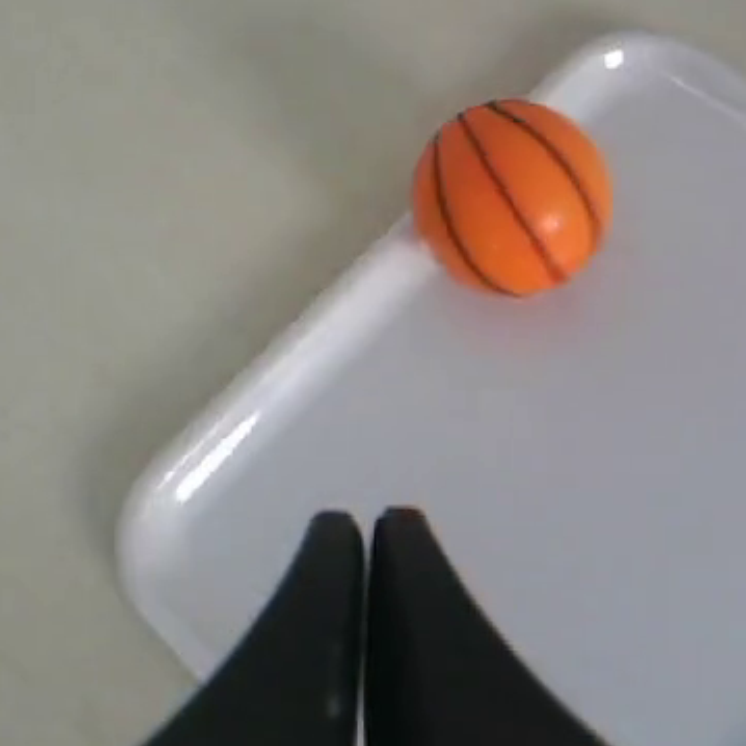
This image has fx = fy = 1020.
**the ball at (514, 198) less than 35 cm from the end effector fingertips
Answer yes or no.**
yes

